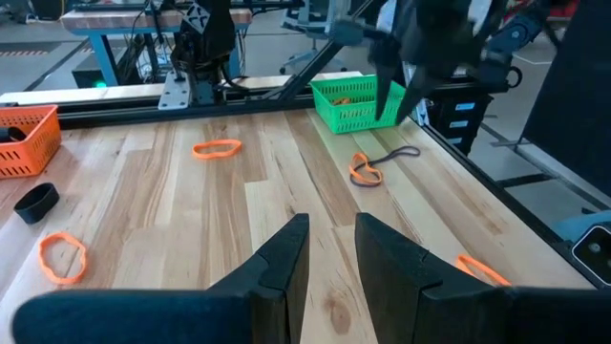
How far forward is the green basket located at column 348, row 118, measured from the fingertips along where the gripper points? About 15.9 in along the axis.
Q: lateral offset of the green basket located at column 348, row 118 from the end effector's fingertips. Around 2.2 in right.
